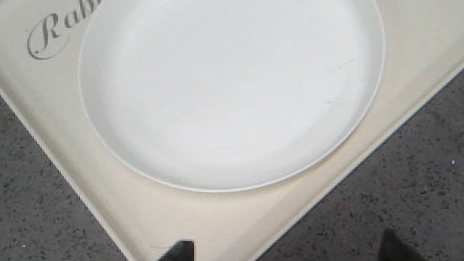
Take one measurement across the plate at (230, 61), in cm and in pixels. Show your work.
True size ≈ 18.3 cm
Edges: (79, 69), (382, 69)
Size in the image = 382 − 79 = 303 px
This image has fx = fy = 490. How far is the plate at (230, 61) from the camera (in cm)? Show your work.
Depth = focal length × true size ÷ size in the image = 490 × 18.3 ÷ 303 = 29.6 cm
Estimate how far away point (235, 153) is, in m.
0.290
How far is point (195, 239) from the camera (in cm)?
27.4
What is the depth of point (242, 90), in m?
0.305
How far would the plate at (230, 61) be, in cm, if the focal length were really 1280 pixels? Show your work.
Depth = focal length × true size ÷ size in the image = 1280 × 18.3 ÷ 303 = 77.3 cm
